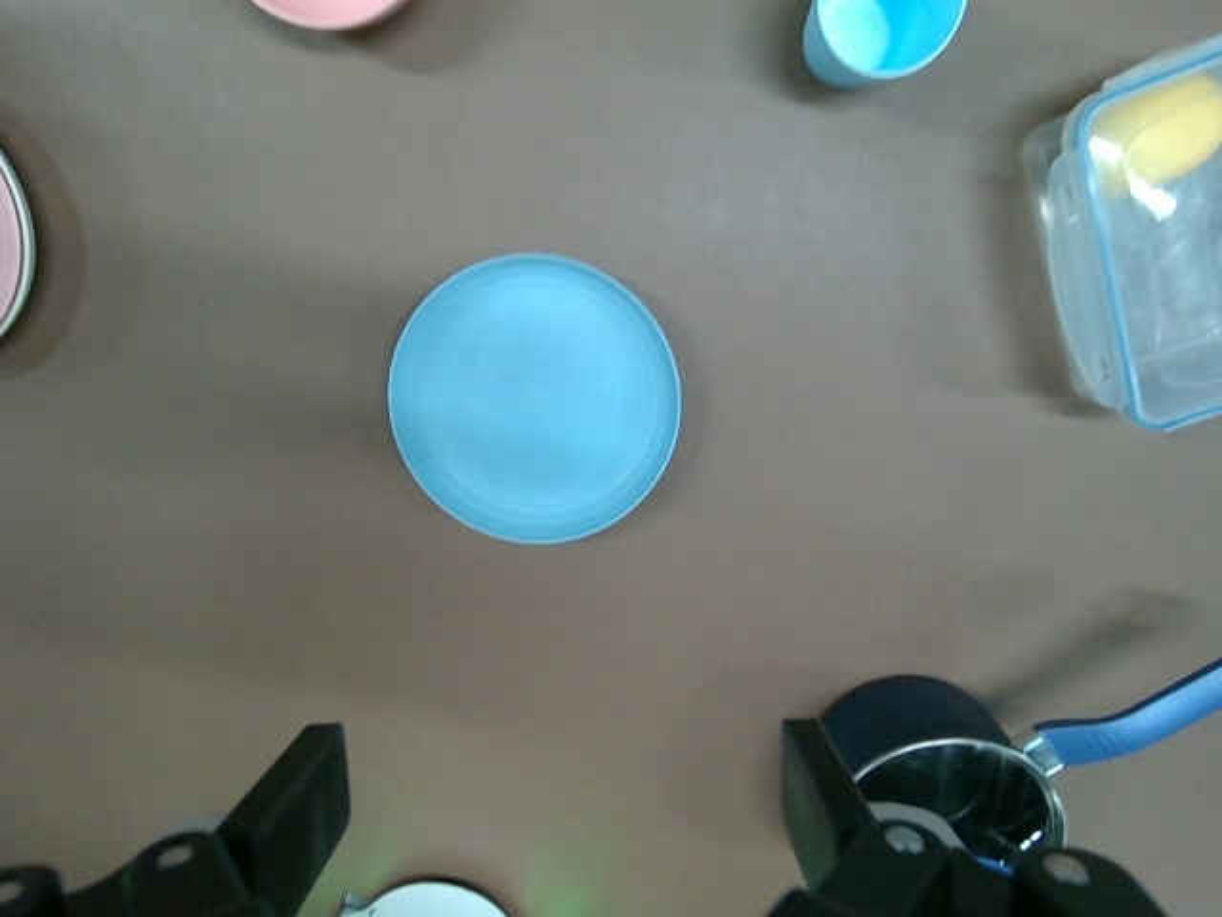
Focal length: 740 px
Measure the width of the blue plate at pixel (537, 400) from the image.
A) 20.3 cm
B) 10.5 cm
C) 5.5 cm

A

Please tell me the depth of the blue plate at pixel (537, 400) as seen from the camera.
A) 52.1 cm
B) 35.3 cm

A

